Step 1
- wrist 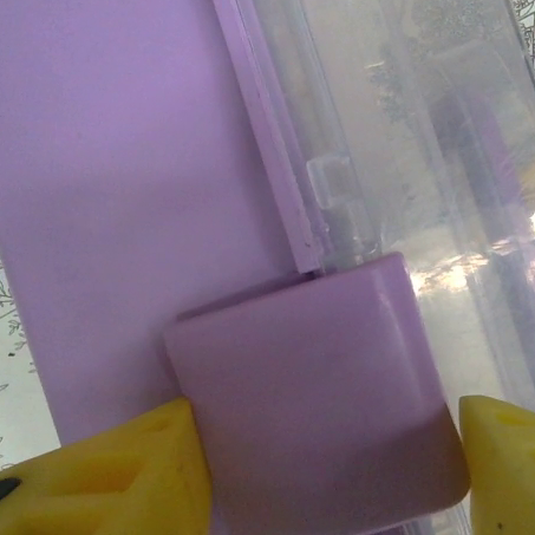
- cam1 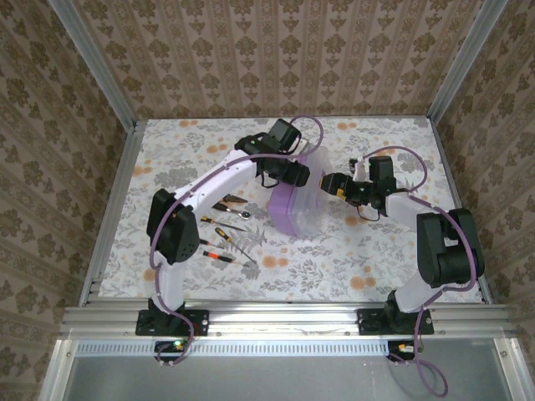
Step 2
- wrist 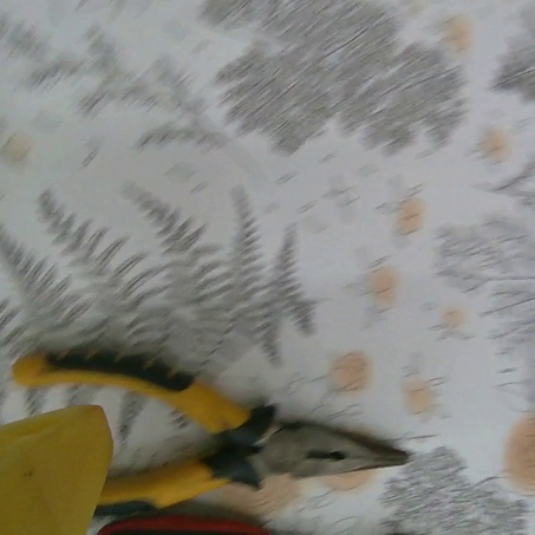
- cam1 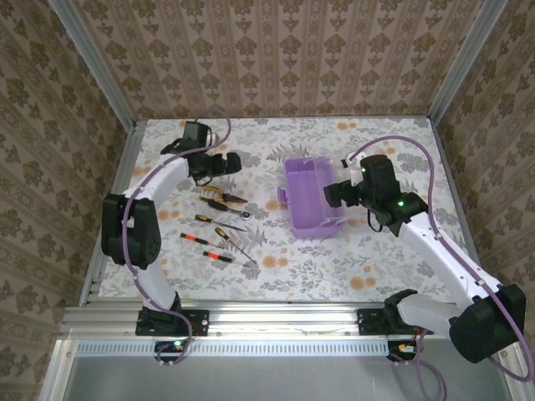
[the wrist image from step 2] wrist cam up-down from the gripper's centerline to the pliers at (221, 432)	Down by 2.7 in.
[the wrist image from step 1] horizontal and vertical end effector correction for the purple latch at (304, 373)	Left by 0.3 in / up by 0.6 in.
